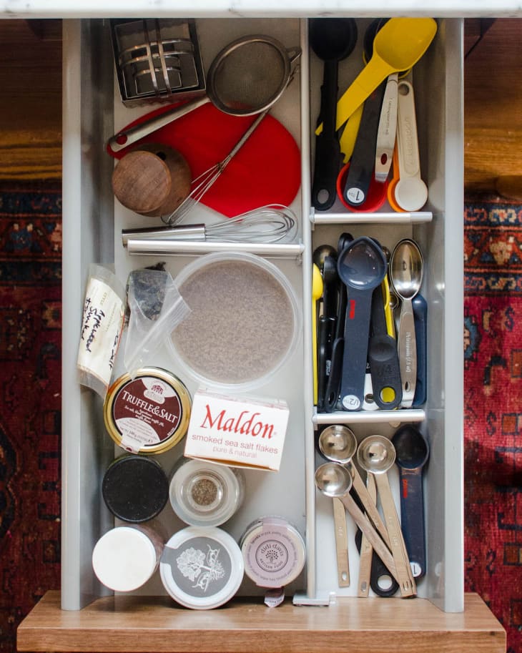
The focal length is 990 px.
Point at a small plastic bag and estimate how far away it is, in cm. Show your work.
Position in the image: (101, 328)
Endpoints: (95, 391), (105, 268)
Apparent span = √((105 − 95)² + (391 − 268)²) = 123 px
Physical span ≈ 10.2 cm
Depth = focal length × physical span ÷ apparent span = 990 × 10.2 ÷ 123 = 82.1 cm
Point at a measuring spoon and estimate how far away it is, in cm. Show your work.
Position in the image: (327, 142)
Endpoints: (322, 209), (332, 18)
Apparent span = √((332 − 322)² + (209 − 18)²) = 191 px
Physical span ≈ 16.6 cm
Depth = focal length × physical span ÷ apparent span = 990 × 16.6 ÷ 191 = 86.0 cm
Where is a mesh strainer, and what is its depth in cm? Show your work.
Position in the image: (231, 84)
Endpoints: (109, 147), (299, 48)
Apparent span = √((299 − 109)² + (147 − 48)²) = 214 px
Physical span ≈ 18.5 cm
Depth = focal length × physical span ÷ apparent span = 990 × 18.5 ÷ 214 = 85.6 cm
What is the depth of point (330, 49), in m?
0.857
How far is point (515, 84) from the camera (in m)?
0.997
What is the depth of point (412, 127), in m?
0.849
